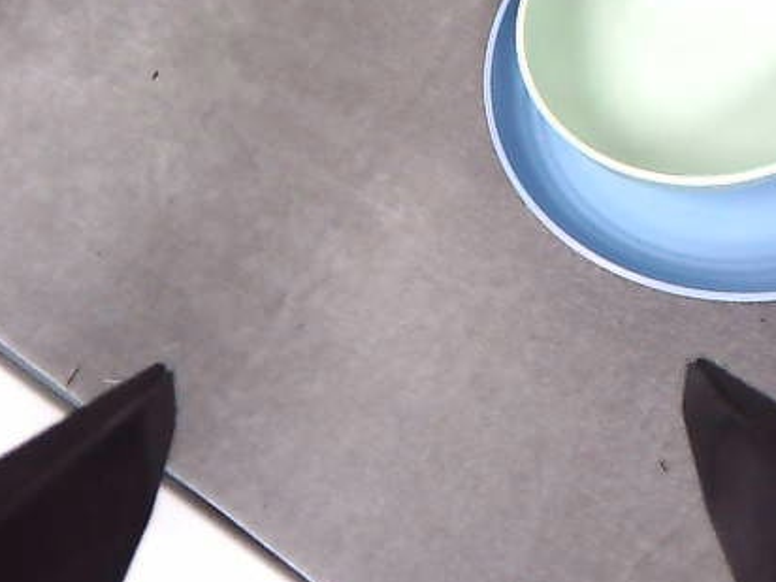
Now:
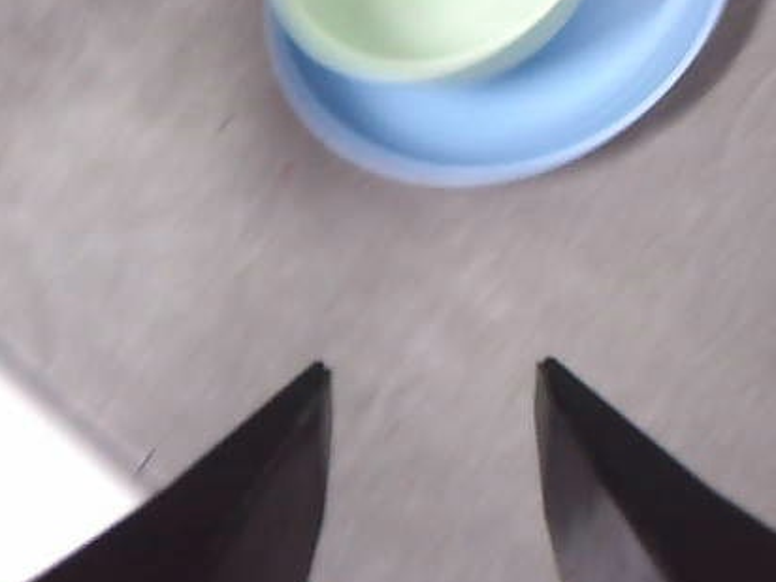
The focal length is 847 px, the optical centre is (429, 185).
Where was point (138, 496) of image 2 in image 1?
[62, 412]
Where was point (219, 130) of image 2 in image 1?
[150, 83]
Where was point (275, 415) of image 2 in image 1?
on the gripper
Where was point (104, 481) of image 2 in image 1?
[30, 401]
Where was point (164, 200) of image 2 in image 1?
[96, 147]
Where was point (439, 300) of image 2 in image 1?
[348, 219]
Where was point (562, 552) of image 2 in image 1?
on the gripper
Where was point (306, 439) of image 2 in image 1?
on the gripper
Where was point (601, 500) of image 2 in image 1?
on the gripper
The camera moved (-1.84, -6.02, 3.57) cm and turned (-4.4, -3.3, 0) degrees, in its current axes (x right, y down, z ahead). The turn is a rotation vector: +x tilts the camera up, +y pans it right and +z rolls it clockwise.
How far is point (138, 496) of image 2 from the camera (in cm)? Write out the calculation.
In image 1: (62, 412)
Lens distortion: small
With the camera's turn undone = (62, 412) rotated by (4.4, 3.3, 0) degrees = (124, 339)
Parallax in y = 339 - 496 = -157 px
Pixels from centre = 339 - 185 = 154 px
Depth = (focal length * move down - pixels from centre * move ahead) / parallax = (847 * (-6.02) - 154 * 3.57) / (-157) = (-5098.94 - 549.78) / (-157) = -5648.72 / (-157) = 36.0 cm
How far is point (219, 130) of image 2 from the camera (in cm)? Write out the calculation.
In image 1: (150, 83)
Lens distortion: small
With the camera's turn undone = (150, 83) rotated by (4.4, 3.3, 0) degrees = (200, 19)
Parallax in y = 19 - 130 = -111 px
Pixels from centre = 19 - 185 = -166 px
Depth = (focal length * move down - pixels from centre * move ahead) / parallax = (847 * (-6.02) - (-166) * 3.57) / (-111) = (-5098.94 - (-592.62)) / (-111) = -4506.32 / (-111) = 40.6 cm
